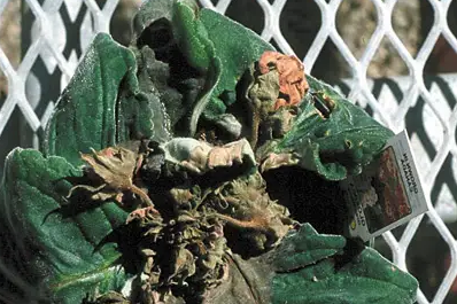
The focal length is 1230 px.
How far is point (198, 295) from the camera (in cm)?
66.0
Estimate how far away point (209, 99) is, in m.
0.670
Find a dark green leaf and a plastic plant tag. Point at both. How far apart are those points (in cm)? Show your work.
Dark green leaf: pixel (46, 236), depth: about 65.1 cm
Plastic plant tag: pixel (385, 192), depth: about 64.2 cm
Difference across the image: about 17.9 cm
Depth difference = 65.1 - 64.2 = 0.9 cm
Straight-line distance = sqrt(difference across the image^2 + depth difference^2) = sqrt(17.9^2 + 0.9^2) = 17.9 cm
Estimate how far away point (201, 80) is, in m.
0.672
